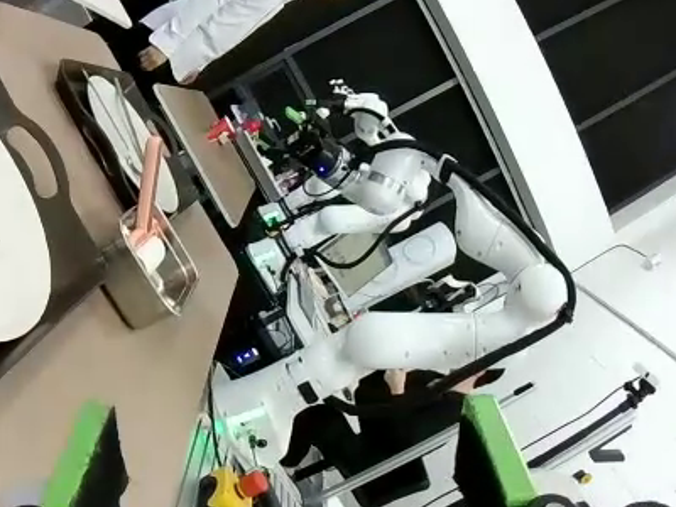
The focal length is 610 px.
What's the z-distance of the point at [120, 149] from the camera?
85 cm
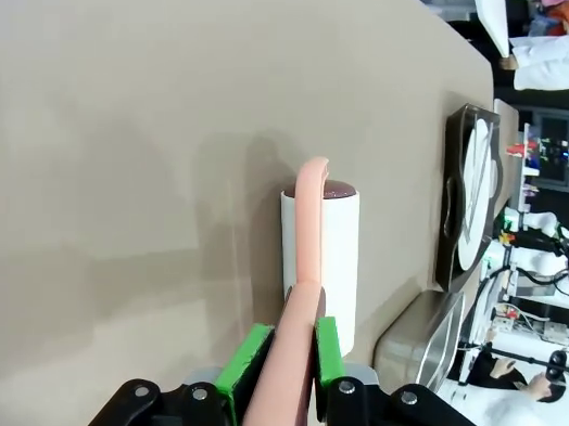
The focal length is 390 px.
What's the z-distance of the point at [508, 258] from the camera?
180 cm
